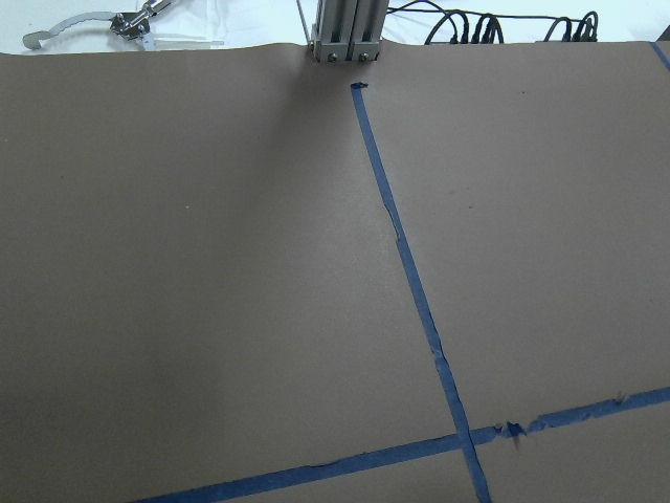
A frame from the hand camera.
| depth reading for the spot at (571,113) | 51.5 cm. |
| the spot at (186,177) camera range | 40.9 cm. |
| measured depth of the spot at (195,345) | 34.2 cm. |
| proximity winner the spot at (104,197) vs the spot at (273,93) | The spot at (104,197). |
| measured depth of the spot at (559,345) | 38.1 cm. |
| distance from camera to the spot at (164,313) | 35.0 cm. |
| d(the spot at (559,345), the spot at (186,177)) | 33.0 cm. |
